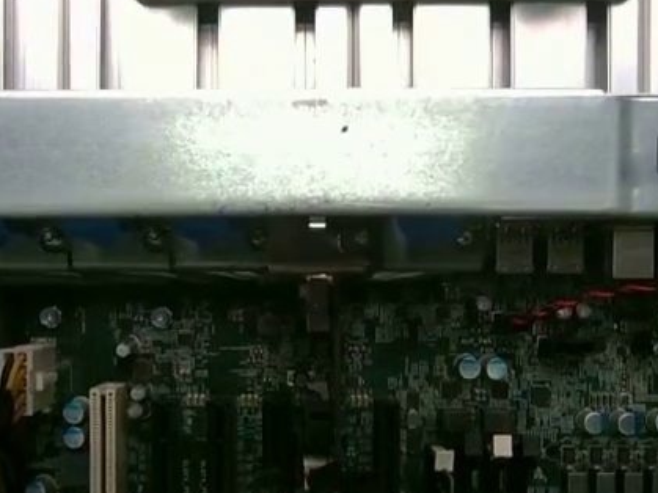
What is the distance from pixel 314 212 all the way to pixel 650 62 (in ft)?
0.770

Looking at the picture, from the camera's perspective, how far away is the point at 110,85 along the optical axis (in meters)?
0.258

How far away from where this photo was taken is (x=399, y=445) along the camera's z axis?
0.224m

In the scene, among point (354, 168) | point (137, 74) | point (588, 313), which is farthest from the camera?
point (137, 74)

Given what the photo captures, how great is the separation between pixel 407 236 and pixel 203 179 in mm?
49

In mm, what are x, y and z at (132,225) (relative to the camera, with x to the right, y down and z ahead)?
(-36, -4, 114)

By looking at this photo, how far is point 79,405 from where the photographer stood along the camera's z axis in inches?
8.61

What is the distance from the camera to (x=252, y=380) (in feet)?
0.748

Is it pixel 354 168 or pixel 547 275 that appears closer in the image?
pixel 354 168

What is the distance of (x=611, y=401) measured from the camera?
230 millimetres

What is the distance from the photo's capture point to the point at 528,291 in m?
0.231

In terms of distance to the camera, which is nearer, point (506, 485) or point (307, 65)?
point (506, 485)

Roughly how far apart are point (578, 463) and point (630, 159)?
179 millimetres

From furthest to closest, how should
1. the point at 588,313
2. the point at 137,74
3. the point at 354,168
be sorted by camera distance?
the point at 137,74, the point at 588,313, the point at 354,168

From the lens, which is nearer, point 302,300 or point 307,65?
point 302,300

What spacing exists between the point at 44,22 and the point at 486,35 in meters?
0.182

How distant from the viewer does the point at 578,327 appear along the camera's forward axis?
0.760ft

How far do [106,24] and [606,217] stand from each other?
0.235 m

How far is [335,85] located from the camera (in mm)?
259

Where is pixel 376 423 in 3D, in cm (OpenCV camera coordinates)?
(1.7, 6.6, 22.6)

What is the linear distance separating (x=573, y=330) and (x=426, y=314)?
5.5cm

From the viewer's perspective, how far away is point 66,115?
82 millimetres

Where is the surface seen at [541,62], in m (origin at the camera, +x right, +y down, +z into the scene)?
(0.086, -0.075, 0.261)
